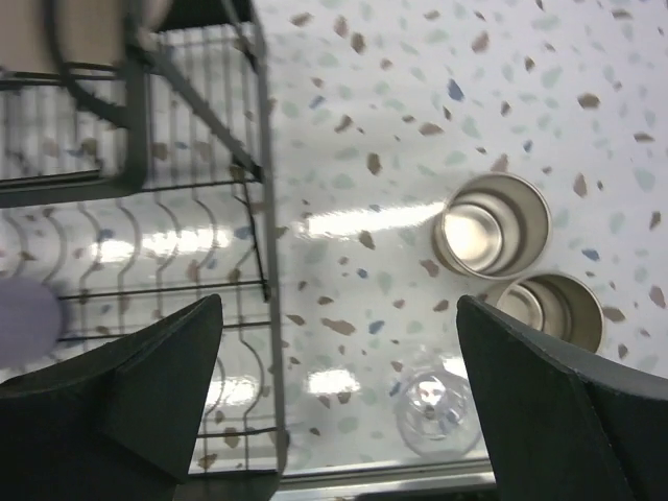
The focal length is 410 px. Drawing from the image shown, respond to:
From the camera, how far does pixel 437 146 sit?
380 millimetres

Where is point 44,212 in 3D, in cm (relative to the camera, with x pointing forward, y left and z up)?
(39.3, 28.8, 4.3)

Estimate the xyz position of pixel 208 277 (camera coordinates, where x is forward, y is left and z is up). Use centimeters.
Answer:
(38.1, 12.4, -1.9)

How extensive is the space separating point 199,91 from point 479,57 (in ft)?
0.88

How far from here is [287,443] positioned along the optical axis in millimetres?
367

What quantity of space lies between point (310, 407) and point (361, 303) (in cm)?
10.4

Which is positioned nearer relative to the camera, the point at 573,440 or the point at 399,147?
the point at 573,440

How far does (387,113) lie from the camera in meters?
0.38

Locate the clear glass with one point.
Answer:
[438, 412]

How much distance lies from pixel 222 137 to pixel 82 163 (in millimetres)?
241

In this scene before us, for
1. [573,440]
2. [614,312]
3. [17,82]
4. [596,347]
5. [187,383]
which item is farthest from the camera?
[17,82]

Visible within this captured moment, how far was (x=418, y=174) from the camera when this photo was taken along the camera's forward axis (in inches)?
14.92

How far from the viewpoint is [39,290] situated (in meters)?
0.35

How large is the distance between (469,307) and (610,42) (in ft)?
1.27

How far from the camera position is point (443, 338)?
36.8 cm

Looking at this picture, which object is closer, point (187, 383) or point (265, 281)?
point (187, 383)

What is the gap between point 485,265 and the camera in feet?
1.21

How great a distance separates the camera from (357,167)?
38.2 cm
